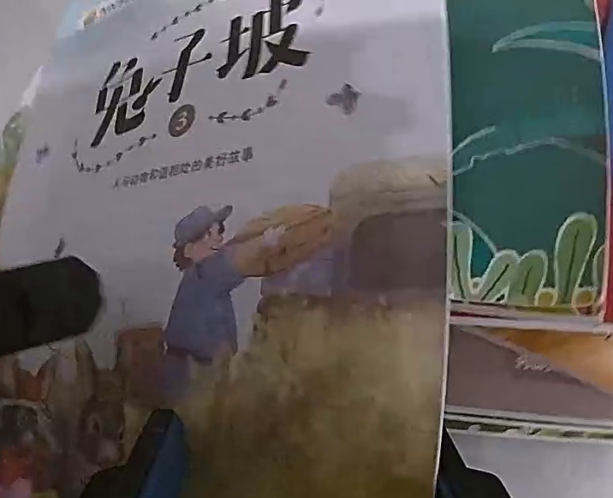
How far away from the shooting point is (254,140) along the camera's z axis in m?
0.122

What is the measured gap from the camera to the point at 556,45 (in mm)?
115

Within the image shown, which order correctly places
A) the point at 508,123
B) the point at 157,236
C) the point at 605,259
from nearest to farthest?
the point at 605,259 < the point at 508,123 < the point at 157,236

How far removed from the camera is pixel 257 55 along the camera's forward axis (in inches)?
5.06

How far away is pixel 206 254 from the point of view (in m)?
0.122

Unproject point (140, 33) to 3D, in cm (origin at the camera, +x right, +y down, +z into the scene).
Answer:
(-5.4, -7.2, 15.9)

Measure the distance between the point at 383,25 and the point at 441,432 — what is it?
3.41 inches

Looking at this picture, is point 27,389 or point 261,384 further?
point 27,389

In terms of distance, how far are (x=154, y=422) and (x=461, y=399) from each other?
0.068 metres

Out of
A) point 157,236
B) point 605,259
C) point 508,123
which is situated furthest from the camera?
point 157,236

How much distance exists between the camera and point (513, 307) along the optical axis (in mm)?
94

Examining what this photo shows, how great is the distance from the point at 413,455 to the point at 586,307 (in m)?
0.042

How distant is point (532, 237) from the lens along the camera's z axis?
0.096 m

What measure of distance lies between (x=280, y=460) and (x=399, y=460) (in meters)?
0.025

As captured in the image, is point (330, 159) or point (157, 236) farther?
point (157, 236)

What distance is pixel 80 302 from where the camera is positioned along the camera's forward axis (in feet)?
0.364

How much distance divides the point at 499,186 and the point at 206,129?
0.073 metres

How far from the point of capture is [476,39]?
12.6 cm

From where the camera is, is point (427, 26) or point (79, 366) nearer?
point (427, 26)

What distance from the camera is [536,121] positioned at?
4.20 inches

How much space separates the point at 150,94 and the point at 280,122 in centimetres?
5.1

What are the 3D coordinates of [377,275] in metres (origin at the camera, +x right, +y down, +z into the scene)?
(0.014, 0.005, 0.099)

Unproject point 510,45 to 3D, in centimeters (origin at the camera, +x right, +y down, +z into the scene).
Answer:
(5.2, -5.3, 12.1)
